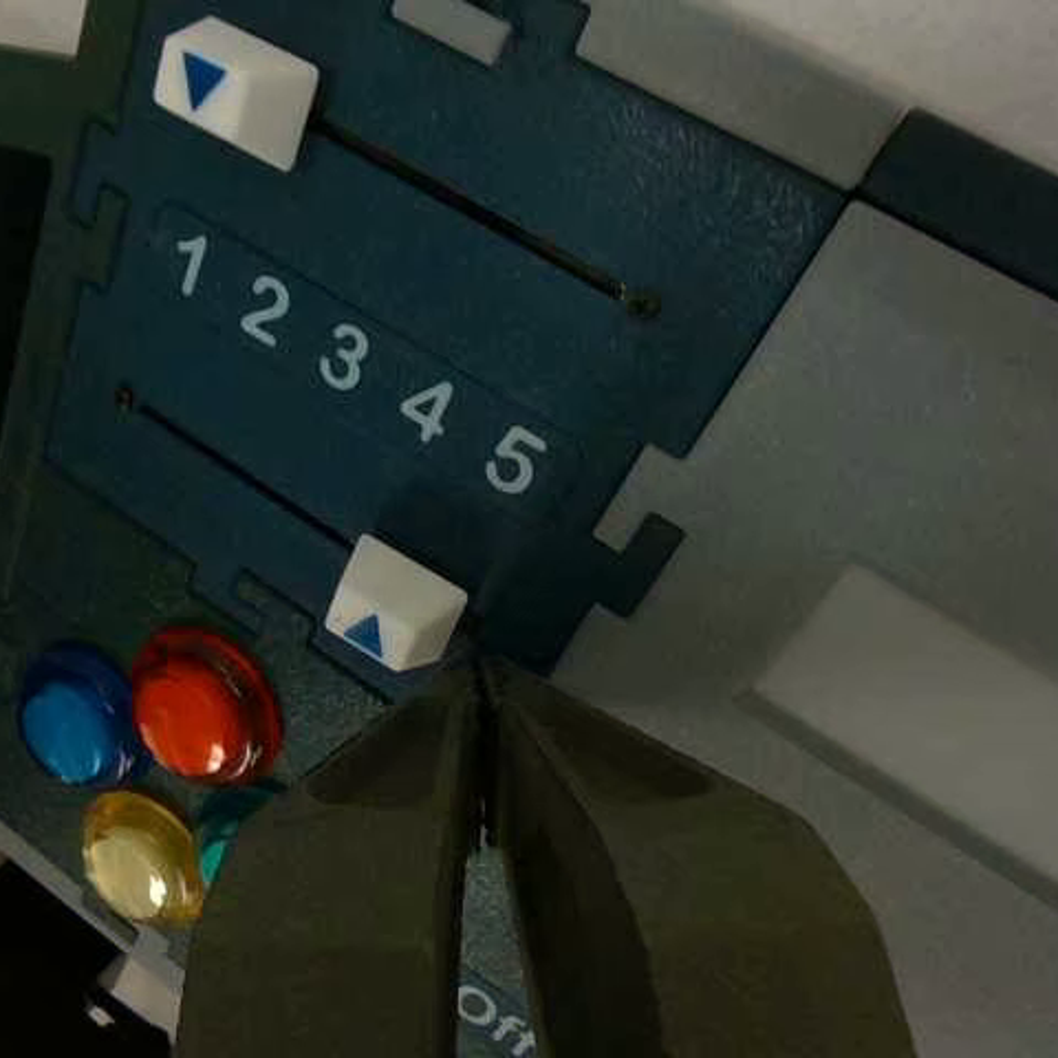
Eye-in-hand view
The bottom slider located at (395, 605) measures 2 centimetres across.
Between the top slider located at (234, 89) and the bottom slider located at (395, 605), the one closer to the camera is the top slider.
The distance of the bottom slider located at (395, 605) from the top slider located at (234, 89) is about 7 centimetres.
